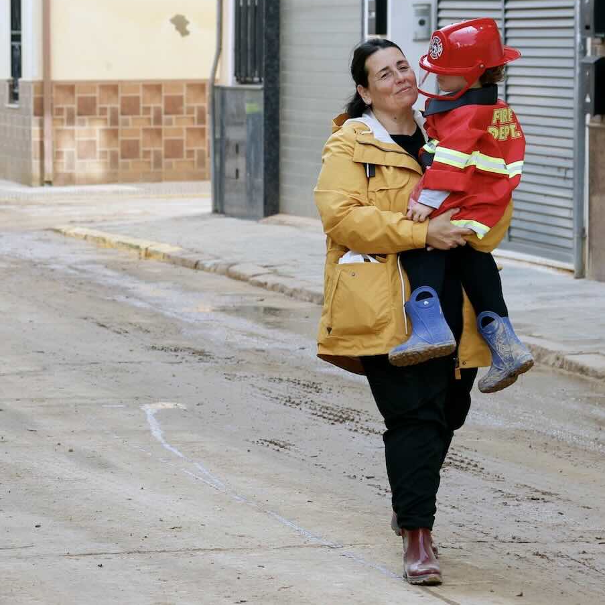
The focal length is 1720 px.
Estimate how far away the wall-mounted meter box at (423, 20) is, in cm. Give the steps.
Endpoints: (422, 2), (422, 41)
Actual size ≈ 41.4 cm
Apparent size = 41 − 2 = 39 px
Depth = focal length × actual size / apparent size = 1720 × 41.4 / 39 = 1825.8 cm
